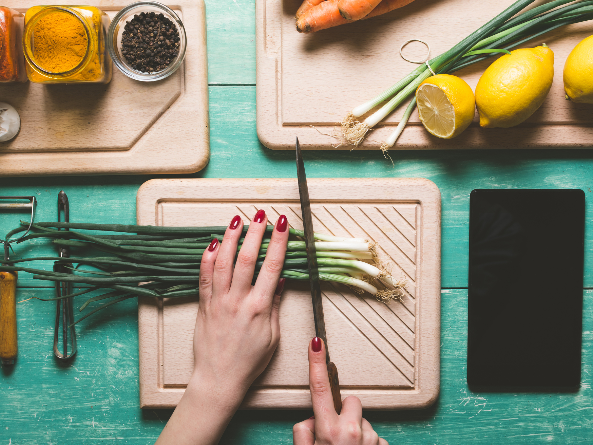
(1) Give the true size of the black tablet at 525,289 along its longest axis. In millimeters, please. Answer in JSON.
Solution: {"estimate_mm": 205}
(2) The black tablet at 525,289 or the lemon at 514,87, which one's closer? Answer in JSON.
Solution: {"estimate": "lemon"}
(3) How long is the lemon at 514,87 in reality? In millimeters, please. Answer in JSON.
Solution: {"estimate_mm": 90}
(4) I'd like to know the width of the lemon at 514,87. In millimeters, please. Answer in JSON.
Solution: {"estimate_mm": 57}
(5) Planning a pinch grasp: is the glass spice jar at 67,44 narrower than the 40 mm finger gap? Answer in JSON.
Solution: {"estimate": false}
